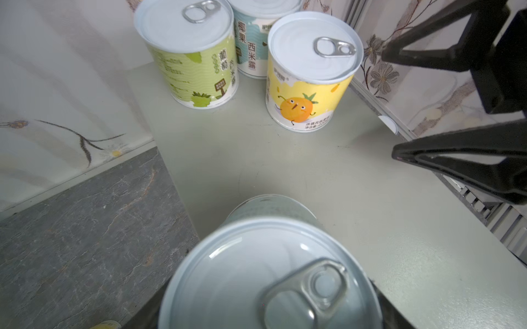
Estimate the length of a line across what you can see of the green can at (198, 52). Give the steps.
Physical span ≈ 6.5 cm
Edges: (152, 56), (235, 49)
Span in pixels = √((235 - 152)² + (56 - 49)²) = 83 px
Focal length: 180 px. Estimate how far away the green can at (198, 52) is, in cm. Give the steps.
Distance from the camera = focal length · physical span / span in pixels = 180 · 6.5 / 83 = 14.1 cm
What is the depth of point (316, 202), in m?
0.159
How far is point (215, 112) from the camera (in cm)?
18.8
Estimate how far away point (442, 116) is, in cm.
59.7
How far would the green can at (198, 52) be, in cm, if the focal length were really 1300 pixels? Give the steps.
Distance from the camera = focal length · physical span / span in pixels = 1300 · 6.5 / 83 = 101.8 cm
